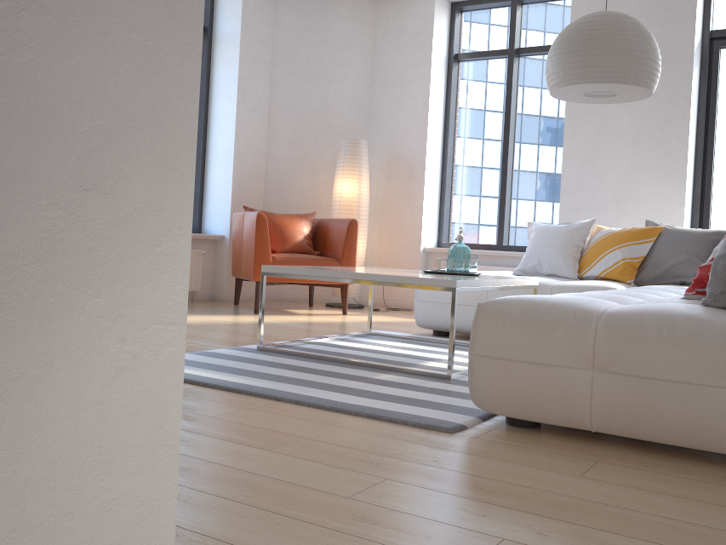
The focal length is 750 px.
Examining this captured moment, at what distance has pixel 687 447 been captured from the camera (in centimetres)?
217

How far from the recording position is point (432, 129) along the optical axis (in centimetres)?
713

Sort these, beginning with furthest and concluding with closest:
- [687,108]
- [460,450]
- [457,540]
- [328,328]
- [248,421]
[687,108] > [328,328] > [248,421] > [460,450] > [457,540]

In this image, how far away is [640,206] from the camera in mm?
6030

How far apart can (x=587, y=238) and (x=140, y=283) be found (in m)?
4.98

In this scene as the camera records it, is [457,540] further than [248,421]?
No

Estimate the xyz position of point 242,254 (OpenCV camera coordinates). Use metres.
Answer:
(-0.97, -0.15, 6.11)

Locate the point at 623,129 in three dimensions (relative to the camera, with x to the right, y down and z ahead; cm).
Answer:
(213, -117, 610)

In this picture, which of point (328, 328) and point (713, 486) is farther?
point (328, 328)

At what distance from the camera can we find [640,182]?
6.03 meters

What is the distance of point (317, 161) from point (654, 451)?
5.42 metres

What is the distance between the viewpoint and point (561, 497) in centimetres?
180

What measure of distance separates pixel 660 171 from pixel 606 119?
0.62 m

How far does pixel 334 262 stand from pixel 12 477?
18.0ft

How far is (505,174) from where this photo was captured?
700 centimetres

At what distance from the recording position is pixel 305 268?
370 centimetres

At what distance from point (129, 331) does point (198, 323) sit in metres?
4.39

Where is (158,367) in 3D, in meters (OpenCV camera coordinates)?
(-0.21, 0.10, 0.78)

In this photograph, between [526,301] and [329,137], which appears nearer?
[526,301]

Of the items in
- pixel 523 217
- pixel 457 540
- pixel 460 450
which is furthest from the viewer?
pixel 523 217

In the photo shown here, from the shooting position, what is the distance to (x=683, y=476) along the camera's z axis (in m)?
2.03

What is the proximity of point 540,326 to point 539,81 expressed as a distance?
5.09 m

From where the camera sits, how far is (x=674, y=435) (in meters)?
2.18
